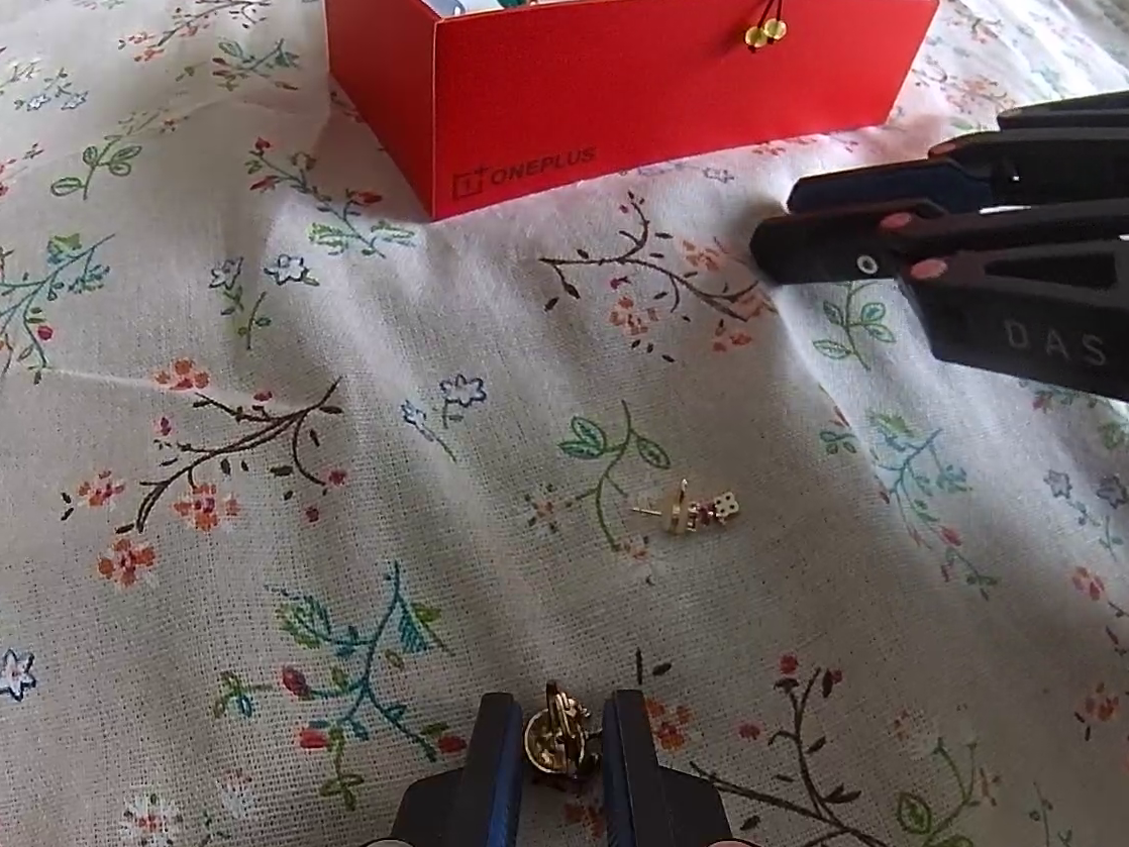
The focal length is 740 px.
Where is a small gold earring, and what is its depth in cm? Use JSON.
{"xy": [559, 732], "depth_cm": 11.7}
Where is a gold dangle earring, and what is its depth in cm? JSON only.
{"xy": [698, 513], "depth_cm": 14.3}
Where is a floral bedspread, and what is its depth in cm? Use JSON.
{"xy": [65, 438], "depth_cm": 12.6}
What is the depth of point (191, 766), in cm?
10.4
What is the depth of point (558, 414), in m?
0.150
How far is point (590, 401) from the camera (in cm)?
15.2
